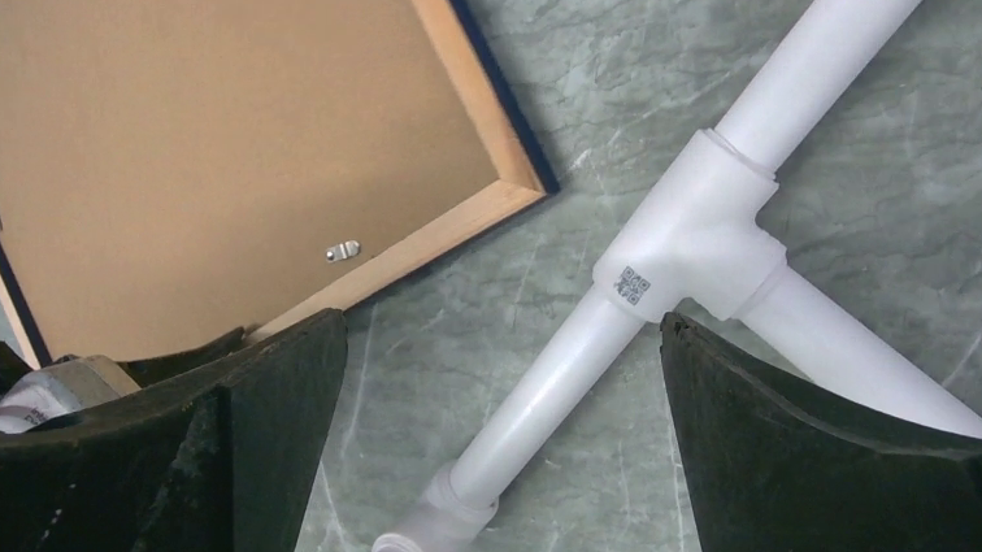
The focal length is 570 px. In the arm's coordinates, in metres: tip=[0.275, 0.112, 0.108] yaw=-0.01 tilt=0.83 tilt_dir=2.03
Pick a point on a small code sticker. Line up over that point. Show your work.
Small code sticker: at (633, 286)
Spot straight below the gripper: (591, 276)
Gap right in the picture ~ 0.017 m
Gap up in the picture ~ -0.002 m
Picture right, in the arm's axes = (cos(yaw), sin(yaw)) = (cos(-0.01), sin(-0.01)) = (1.000, -0.010)
Picture up, in the arm's axes = (-sin(yaw), cos(yaw)) = (0.010, 1.000)
Move = gap right * picture right + gap up * picture up = 0.017 * (1.000, -0.010) + (-0.002) * (0.010, 1.000) = (0.017, -0.002) m
New position = tip + move = (0.275, 0.112) + (0.017, -0.002) = (0.292, 0.110) m
Length of the move = sqrt(0.017**2 + (-0.002)**2) = 0.017 m
Already lined up (within 0.02 m)? 0.017 < 0.02, so yes
